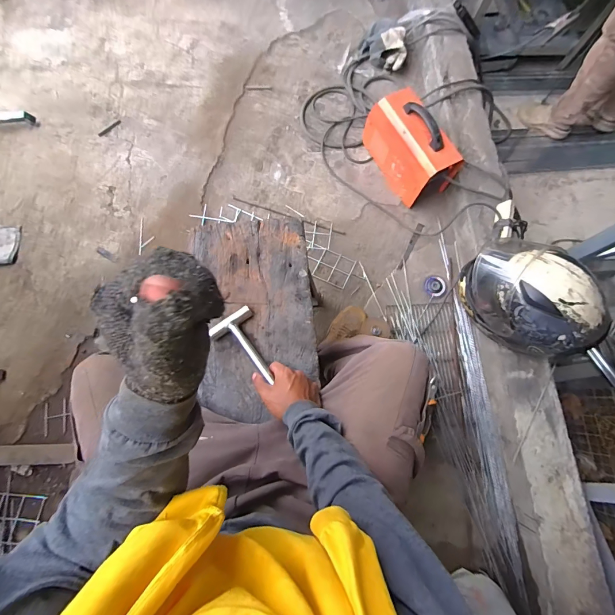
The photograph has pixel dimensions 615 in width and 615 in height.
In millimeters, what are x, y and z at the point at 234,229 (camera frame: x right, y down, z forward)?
(-160, -171, 730)

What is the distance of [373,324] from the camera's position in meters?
1.007

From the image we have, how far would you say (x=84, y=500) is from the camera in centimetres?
28.5

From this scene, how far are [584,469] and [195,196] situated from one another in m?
1.496

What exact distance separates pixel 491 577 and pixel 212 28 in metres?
2.183

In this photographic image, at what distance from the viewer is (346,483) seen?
1.391ft

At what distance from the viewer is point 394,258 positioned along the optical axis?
3.789ft

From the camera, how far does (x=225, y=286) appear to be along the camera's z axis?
2.285ft

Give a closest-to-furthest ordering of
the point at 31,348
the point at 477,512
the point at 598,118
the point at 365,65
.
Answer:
the point at 477,512 → the point at 31,348 → the point at 365,65 → the point at 598,118

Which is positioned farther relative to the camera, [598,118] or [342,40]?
[598,118]

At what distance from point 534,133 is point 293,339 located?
1.824 m

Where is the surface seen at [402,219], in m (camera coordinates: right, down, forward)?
(0.338, -0.313, 1.196)

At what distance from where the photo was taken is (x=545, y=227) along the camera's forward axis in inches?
60.05

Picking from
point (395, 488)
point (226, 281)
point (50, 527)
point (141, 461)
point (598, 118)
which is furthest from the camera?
point (598, 118)

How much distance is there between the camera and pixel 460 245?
1.157 meters

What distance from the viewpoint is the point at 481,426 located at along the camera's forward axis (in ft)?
3.282

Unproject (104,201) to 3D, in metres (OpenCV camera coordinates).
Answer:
(-0.720, -0.377, 1.190)

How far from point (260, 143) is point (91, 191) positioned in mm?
634

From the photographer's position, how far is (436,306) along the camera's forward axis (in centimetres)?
110.1

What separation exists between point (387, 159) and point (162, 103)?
916mm

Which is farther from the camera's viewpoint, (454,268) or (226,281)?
(454,268)

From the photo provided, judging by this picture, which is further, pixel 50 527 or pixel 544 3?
pixel 544 3

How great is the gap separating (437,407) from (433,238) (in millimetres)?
566
